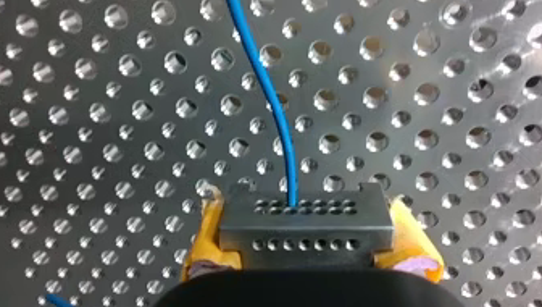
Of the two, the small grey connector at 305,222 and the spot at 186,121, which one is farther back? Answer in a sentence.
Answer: When the small grey connector at 305,222 and the spot at 186,121 are compared by camera distance, the farther is the spot at 186,121.
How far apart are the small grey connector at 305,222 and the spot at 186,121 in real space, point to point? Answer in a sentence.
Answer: The direct distance between the small grey connector at 305,222 and the spot at 186,121 works out to 11.5 centimetres.
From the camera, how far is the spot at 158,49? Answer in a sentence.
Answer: As far as I can tell, the spot at 158,49 is 20.1 centimetres from the camera.
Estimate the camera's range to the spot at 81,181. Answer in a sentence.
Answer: The distance from the camera to the spot at 81,181 is 23.9 centimetres.
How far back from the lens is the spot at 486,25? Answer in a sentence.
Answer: The range from the camera to the spot at 486,25 is 17.4 centimetres.
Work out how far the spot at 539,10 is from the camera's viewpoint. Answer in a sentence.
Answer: The distance from the camera to the spot at 539,10 is 16.9 centimetres.
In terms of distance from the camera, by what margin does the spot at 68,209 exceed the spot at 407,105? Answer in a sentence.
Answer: The spot at 68,209 sits deeper in the scene than the spot at 407,105, by 5.6 centimetres.
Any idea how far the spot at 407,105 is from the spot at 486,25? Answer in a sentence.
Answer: distance from the spot at 407,105 to the spot at 486,25 is roughly 4.1 centimetres
